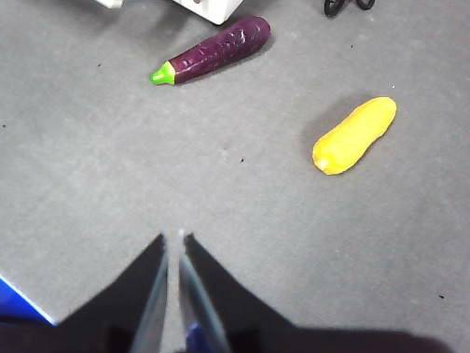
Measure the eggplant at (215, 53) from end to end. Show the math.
Actual size ~ 15.1 cm
Edges: (164, 83), (268, 24)
Size in the image = sqrt((268 - 164)**2 + (83 - 24)**2) = 120 px
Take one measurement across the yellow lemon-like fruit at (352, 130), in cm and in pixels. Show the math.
Actual size ~ 4.1 cm
Edges: (343, 119), (367, 148)
Size in the image = sqrt((367 - 343)**2 + (148 - 119)**2) = 38 px
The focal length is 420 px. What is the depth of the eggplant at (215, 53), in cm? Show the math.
Depth = focal length * actual size / size in the image = 420 * 15.1 / 120 = 52.9 cm
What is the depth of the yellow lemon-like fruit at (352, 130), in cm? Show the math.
Depth = focal length * actual size / size in the image = 420 * 4.1 / 38 = 45.3 cm
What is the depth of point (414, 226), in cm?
46.3
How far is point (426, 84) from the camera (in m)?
0.549
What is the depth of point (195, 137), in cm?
49.2
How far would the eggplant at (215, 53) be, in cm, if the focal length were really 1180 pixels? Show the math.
Depth = focal length * actual size / size in the image = 1180 * 15.1 / 120 = 148.5 cm
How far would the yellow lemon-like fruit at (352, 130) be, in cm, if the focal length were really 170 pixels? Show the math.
Depth = focal length * actual size / size in the image = 170 * 4.1 / 38 = 18.3 cm
